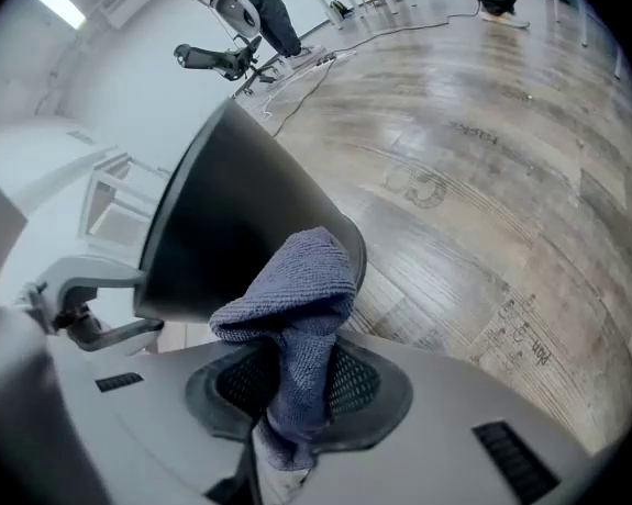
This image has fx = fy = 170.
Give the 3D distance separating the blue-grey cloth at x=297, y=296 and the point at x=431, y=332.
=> 8.7 inches.
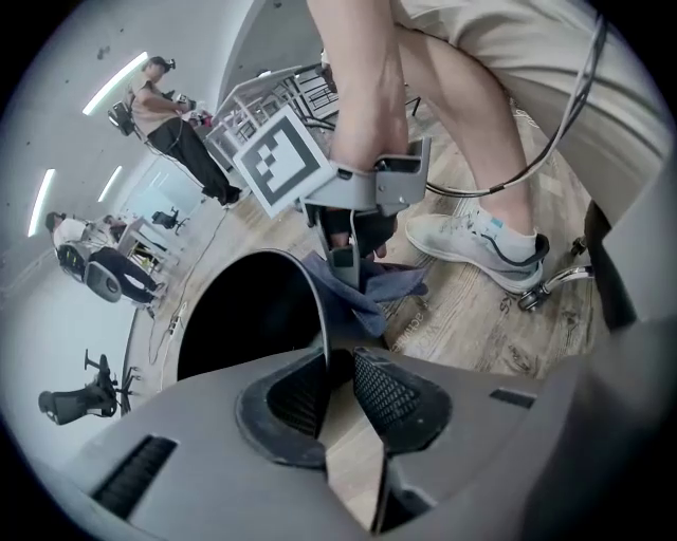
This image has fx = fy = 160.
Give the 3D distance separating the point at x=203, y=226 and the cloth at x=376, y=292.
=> 89.2 inches.
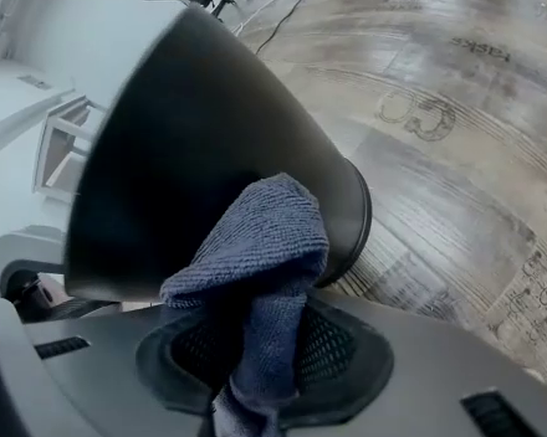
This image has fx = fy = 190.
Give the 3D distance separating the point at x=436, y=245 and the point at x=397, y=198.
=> 2.8 inches.
